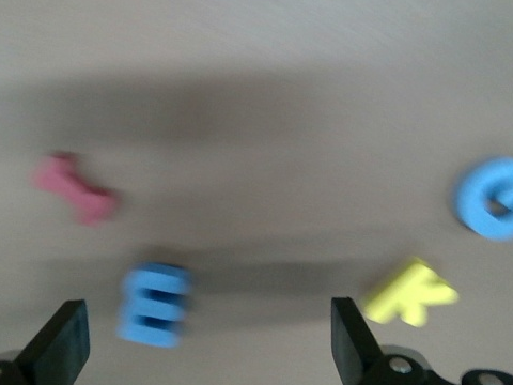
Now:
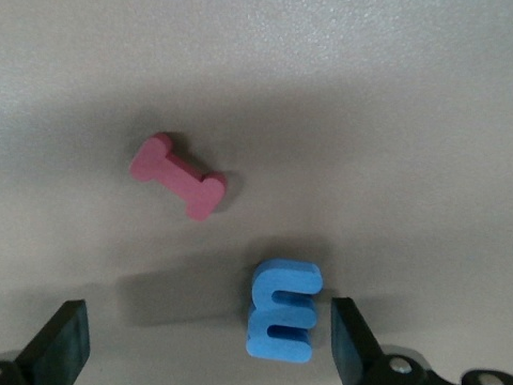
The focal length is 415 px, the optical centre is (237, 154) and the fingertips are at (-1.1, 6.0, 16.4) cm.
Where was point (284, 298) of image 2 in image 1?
[153, 295]
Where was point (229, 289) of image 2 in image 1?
[107, 284]
